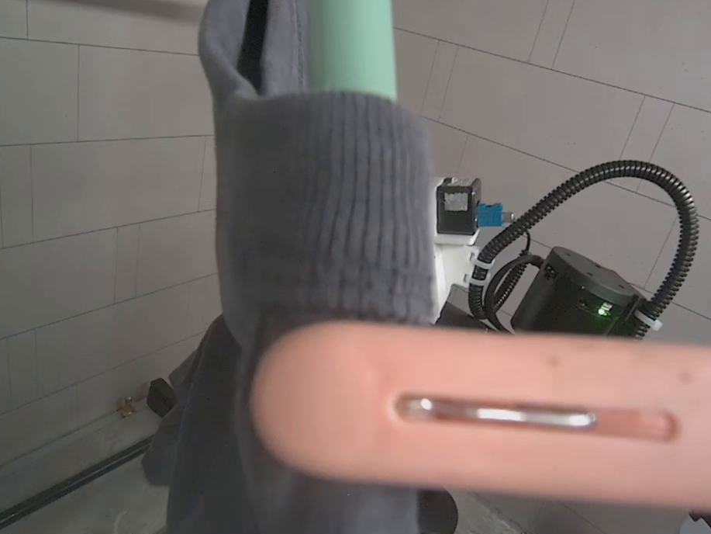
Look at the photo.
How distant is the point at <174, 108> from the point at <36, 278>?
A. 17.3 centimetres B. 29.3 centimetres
B
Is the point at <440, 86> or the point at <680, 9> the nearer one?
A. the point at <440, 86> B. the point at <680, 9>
B
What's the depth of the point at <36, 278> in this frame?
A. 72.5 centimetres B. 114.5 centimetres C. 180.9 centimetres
A
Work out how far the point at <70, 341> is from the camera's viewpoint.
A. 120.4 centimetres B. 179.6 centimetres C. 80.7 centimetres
C
